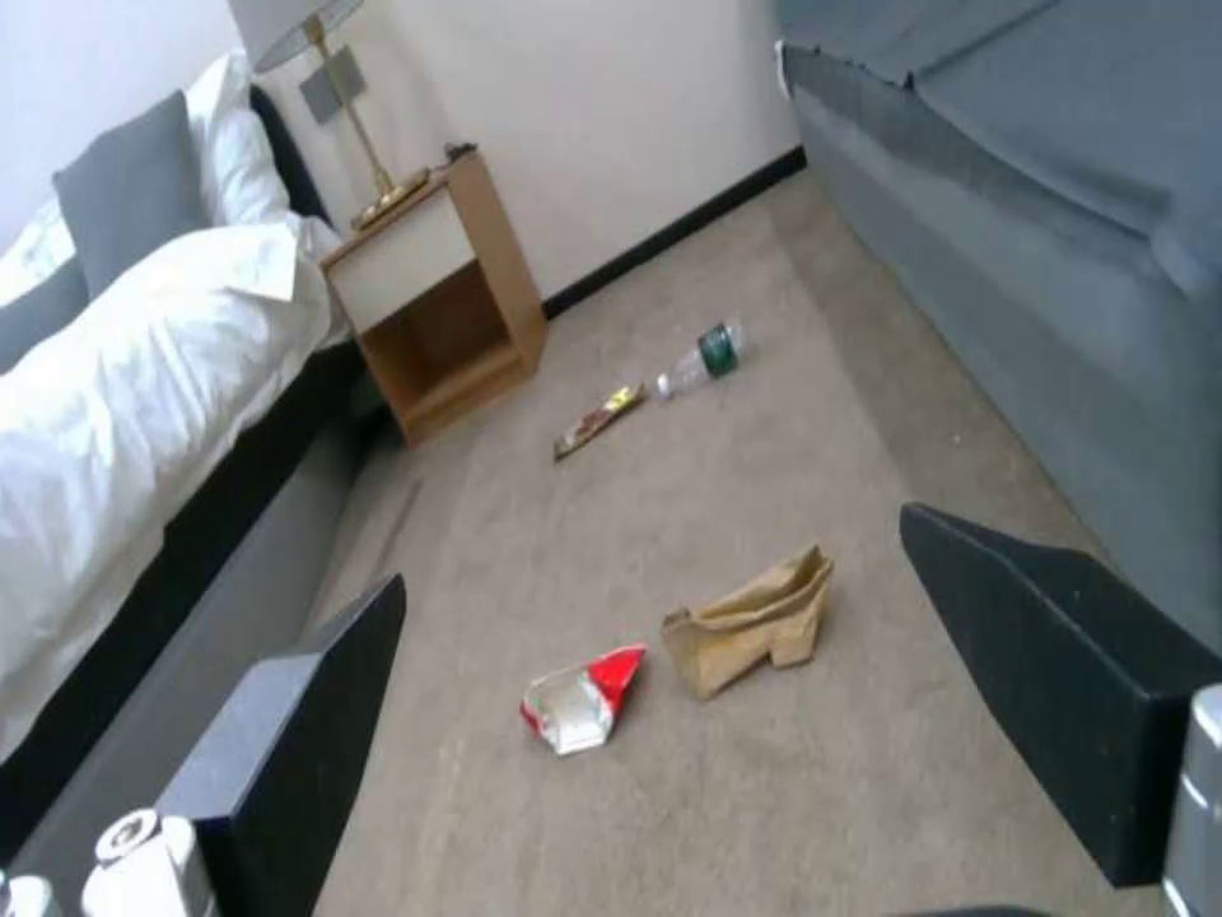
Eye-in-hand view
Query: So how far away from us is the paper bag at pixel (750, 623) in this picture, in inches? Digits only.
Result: 26.1
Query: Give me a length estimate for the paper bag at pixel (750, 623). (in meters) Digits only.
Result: 0.168
